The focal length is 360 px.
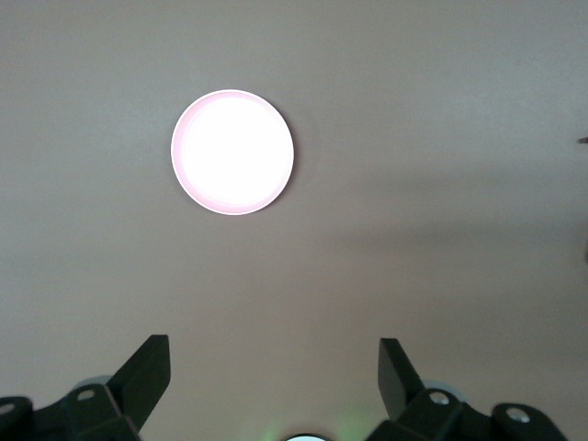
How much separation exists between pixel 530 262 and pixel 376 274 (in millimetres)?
270

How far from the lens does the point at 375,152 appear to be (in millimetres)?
587

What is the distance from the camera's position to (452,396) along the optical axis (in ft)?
0.348

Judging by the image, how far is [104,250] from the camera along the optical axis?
63.7cm

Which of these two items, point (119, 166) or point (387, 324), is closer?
point (119, 166)

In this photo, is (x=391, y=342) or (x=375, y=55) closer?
(x=391, y=342)

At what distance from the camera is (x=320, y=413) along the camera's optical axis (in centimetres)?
69.7

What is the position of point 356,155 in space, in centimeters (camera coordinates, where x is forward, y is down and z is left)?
(58.9, -11.4, -9.9)

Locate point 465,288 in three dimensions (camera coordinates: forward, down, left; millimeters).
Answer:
(633, 115, -301)

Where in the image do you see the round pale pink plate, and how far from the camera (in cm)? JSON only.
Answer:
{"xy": [233, 152], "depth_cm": 58.7}

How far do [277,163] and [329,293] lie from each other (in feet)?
0.812

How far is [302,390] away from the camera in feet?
2.253

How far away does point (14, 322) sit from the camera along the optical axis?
0.671m

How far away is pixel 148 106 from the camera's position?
581 mm

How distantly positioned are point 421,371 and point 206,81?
644mm

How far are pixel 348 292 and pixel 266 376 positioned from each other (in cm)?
23.0

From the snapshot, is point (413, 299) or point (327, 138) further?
point (413, 299)

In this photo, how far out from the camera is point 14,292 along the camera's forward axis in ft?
2.160
